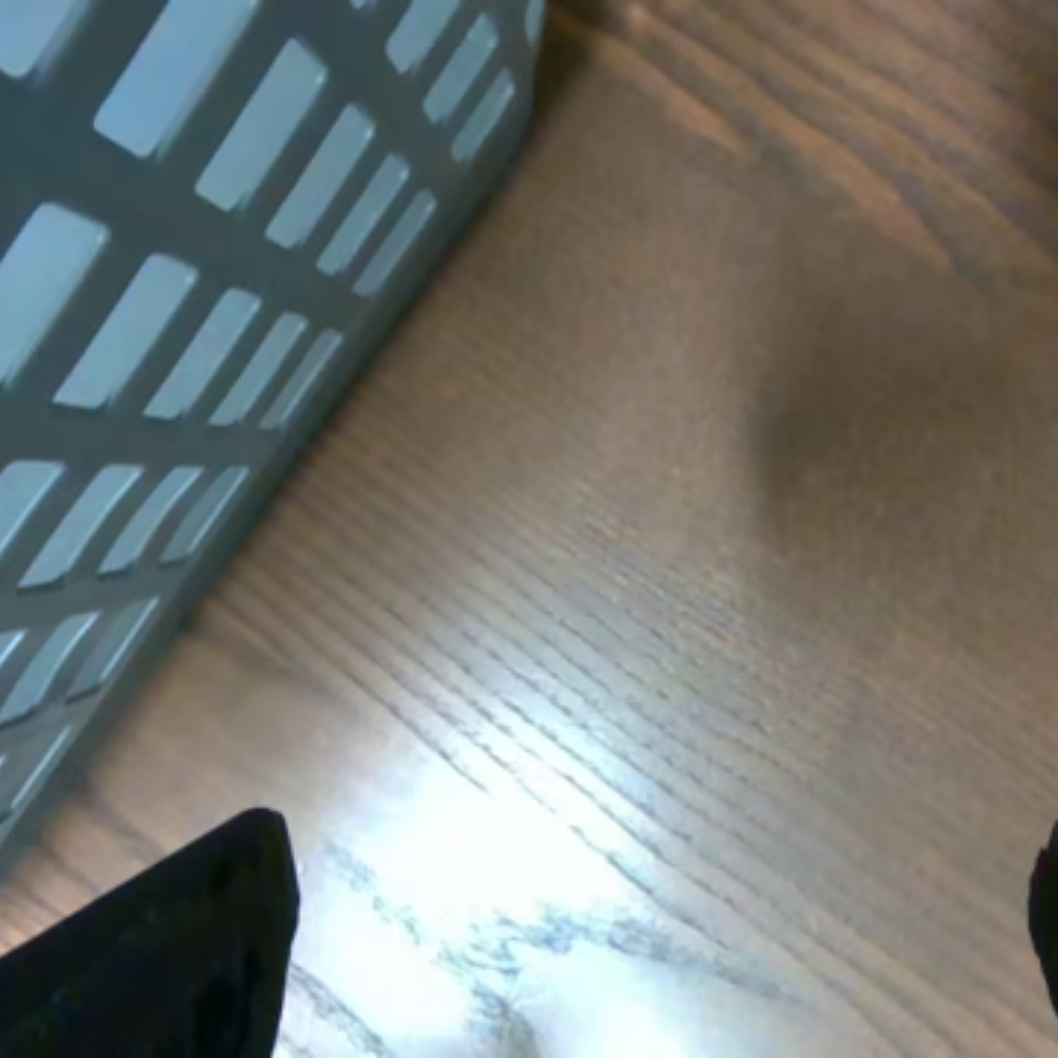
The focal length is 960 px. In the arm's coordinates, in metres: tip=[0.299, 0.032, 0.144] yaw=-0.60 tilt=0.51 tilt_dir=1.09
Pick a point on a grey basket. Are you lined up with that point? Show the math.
Grey basket: pixel (4, 351)
Spot straight below the gripper: (691, 686)
Error right in the picture ≈ -0.083 m
Error up in the picture ≈ 0.057 m
Picture right, in the arm's axes = (cos(yaw), sin(yaw)) = (cos(-0.60), sin(-0.60)) = (0.825, -0.565)
Picture up, in the arm's axes = (-sin(yaw), cos(yaw)) = (0.565, 0.825)
Move = error right × picture right + error up × picture up = -0.083 × (0.825, -0.565) + 0.057 × (0.565, 0.825) = (-0.036, 0.094) m
Goal = tip + move = (0.299, 0.032) + (-0.036, 0.094) = (0.263, 0.126) m
Length of the move = √((-0.036)² + 0.094²) = 0.101 m
Lined up (within 0.02 m)? 0.101 ≥ 0.02, so no
